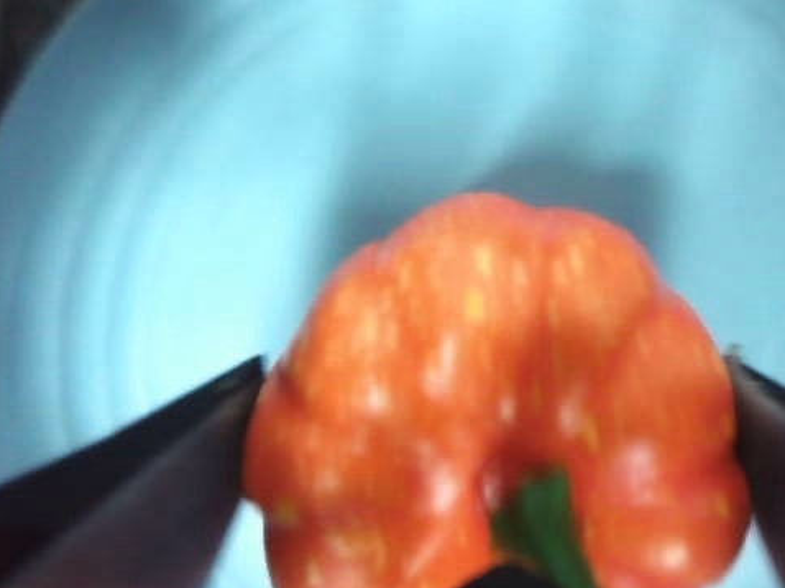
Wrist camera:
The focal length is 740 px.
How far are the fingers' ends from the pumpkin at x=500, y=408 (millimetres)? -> I'd put it at 32 mm.
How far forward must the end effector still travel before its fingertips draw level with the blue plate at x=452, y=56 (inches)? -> 1.8 in from the fingertips.
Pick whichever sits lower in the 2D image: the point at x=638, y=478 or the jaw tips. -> The point at x=638, y=478 is lower in the 2D image.
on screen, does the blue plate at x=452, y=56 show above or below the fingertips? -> In the photo, the blue plate at x=452, y=56 is above the fingertips.
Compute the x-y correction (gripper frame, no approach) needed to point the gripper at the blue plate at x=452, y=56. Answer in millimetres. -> Shift 9 mm left and 51 mm up.
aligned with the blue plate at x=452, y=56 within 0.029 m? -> Nope
